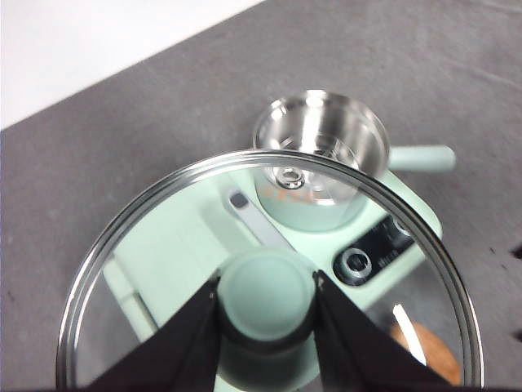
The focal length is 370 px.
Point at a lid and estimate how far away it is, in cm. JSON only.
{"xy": [210, 216], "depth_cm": 44.7}
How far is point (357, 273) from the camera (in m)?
0.425
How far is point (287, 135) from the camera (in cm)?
47.3
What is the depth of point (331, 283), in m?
0.109
